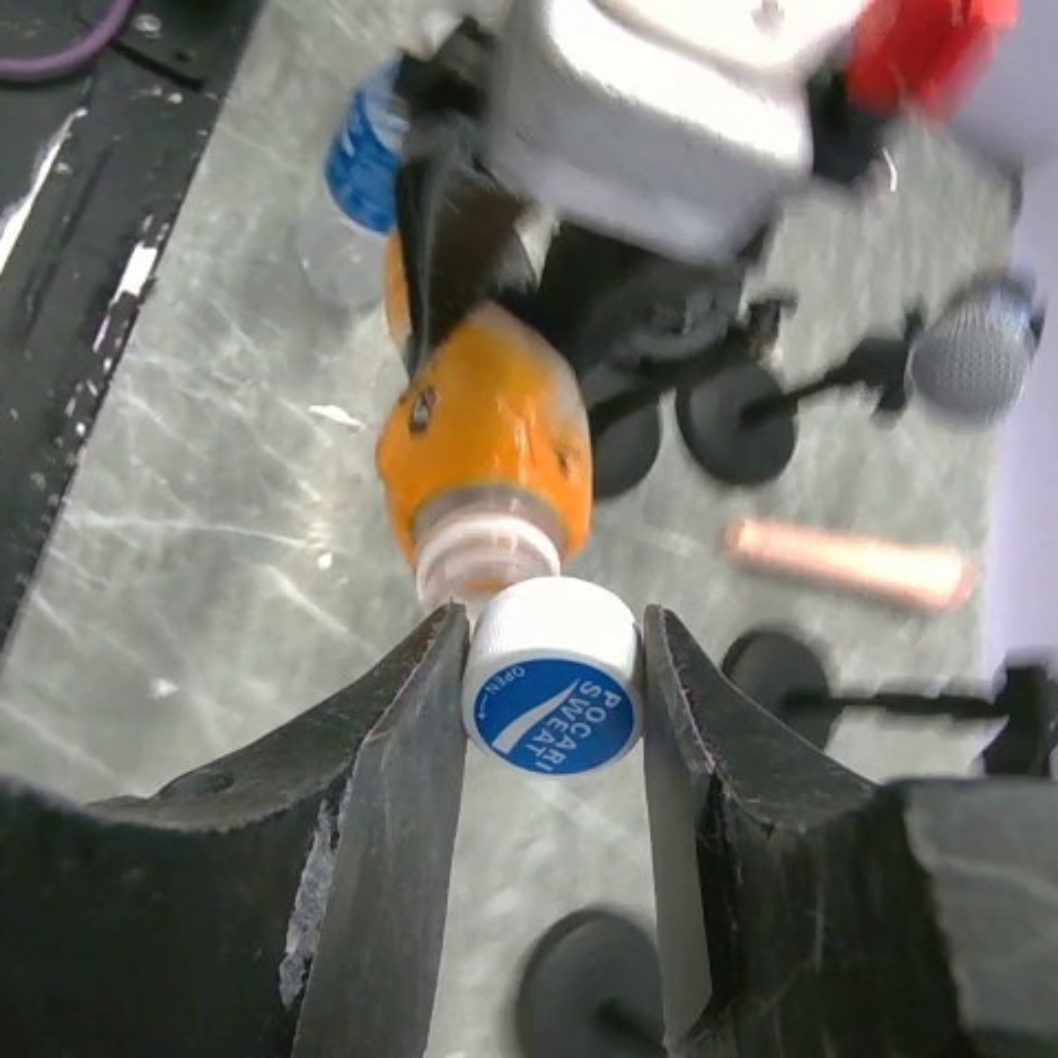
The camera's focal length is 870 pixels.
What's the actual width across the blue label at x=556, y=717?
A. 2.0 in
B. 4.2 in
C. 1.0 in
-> C
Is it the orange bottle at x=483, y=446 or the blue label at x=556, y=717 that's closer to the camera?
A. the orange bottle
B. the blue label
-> B
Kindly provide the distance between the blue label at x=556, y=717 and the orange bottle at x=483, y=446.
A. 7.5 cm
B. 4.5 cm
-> A
